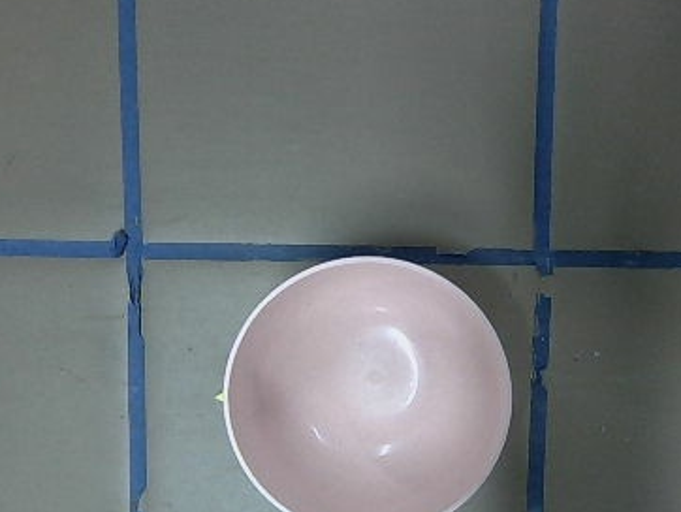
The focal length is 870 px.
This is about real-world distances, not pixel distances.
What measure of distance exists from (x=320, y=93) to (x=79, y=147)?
0.465 ft

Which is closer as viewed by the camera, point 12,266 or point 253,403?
point 253,403

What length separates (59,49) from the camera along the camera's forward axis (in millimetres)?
522

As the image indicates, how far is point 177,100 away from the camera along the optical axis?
518 mm

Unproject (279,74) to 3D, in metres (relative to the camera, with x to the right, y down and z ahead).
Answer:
(-0.034, -0.103, 0.512)

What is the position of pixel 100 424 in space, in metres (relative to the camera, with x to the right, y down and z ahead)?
(-0.142, 0.101, 0.531)

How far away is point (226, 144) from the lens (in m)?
0.517

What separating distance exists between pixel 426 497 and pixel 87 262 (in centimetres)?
23.9

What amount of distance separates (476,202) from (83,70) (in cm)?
23.6

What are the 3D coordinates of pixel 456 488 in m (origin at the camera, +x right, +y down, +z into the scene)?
(0.061, 0.124, 0.454)

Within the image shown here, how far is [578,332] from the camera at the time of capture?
19.84 inches

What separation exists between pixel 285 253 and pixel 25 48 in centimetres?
18.5

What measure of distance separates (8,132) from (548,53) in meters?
0.312

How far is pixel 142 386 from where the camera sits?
1.731 feet

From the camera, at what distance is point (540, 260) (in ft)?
1.654

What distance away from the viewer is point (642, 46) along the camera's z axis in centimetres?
49.4

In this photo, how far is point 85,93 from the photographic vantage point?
1.711 ft

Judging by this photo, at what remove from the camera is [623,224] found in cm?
49.9

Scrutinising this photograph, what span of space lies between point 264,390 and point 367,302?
7.6cm

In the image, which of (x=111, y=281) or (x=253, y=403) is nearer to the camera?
(x=253, y=403)
